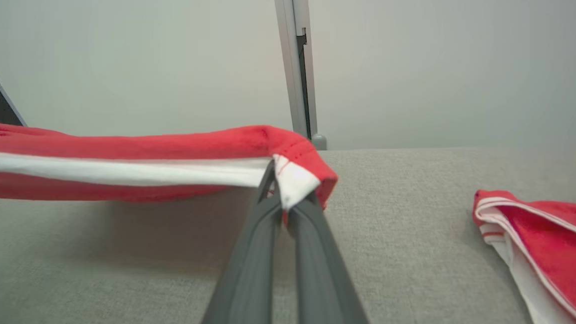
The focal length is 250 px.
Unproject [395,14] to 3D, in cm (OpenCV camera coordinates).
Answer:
(21.6, -29.8, 47.4)

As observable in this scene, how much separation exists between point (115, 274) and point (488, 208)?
0.31m

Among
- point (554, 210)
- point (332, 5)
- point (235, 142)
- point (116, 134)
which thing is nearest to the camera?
point (235, 142)

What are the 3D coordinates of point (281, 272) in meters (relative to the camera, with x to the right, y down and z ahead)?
(-0.005, 0.085, 0.192)

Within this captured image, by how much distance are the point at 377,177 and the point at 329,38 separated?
374 millimetres

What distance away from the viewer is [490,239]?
0.593 feet

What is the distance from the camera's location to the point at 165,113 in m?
0.71

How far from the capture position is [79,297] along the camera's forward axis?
0.19 metres

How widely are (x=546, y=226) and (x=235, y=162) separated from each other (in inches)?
8.57

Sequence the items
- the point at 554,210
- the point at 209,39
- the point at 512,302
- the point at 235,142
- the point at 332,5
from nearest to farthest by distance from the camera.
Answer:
the point at 235,142, the point at 512,302, the point at 554,210, the point at 332,5, the point at 209,39

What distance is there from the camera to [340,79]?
1.868 feet

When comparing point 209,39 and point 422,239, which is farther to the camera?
point 209,39

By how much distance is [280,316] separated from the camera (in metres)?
0.17

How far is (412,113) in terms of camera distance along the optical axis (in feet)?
1.90

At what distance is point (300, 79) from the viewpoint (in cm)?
59.2

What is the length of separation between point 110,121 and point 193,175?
0.85 m

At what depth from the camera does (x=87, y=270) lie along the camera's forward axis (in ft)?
0.71

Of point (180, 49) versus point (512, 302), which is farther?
point (180, 49)

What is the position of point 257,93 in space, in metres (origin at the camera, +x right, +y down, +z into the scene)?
(-0.079, -0.178, 0.623)

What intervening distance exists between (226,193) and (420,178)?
0.22 metres

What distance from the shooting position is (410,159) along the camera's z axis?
319 millimetres

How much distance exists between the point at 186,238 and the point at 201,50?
508 mm
